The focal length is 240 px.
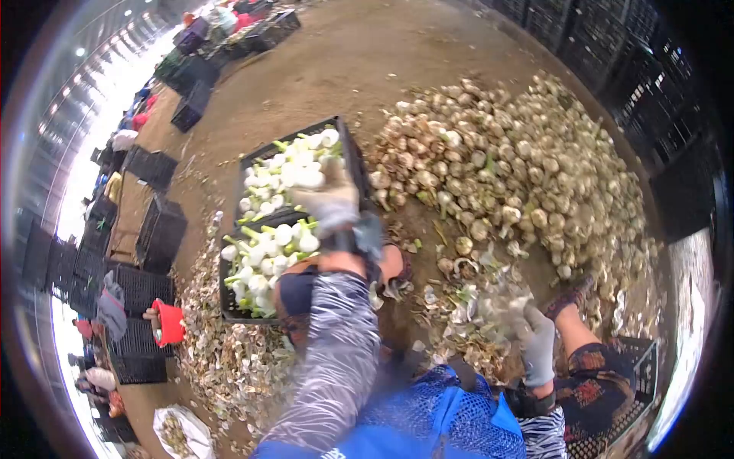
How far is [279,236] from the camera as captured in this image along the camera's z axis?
624 millimetres

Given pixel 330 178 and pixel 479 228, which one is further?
pixel 479 228

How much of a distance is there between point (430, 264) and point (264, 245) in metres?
0.51

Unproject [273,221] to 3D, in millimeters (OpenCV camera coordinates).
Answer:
(-283, -22, 636)

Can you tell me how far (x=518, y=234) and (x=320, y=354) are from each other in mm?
709

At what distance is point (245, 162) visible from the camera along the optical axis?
0.81 meters

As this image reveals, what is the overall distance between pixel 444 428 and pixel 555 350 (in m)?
0.61

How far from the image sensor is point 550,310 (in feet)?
1.72

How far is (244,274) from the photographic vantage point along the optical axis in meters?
0.63

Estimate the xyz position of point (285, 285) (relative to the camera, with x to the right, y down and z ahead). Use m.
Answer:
(-0.133, 0.086, 0.341)

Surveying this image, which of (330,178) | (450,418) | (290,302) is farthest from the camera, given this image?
(330,178)

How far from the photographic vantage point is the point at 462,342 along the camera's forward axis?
0.58 m

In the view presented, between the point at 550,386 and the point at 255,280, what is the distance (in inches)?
27.63

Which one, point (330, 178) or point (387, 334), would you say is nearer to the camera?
point (330, 178)

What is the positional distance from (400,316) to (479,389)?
393mm

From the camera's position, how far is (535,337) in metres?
0.26

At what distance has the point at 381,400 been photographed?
25.9 centimetres

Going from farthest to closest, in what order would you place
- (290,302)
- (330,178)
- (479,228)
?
(479,228)
(330,178)
(290,302)

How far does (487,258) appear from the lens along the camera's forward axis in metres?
0.65

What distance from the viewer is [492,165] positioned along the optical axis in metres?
0.67

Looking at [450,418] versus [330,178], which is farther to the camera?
[330,178]

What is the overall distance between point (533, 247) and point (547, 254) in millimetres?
58

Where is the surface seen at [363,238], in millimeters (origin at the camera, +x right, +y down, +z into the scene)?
(-11, 13, 332)
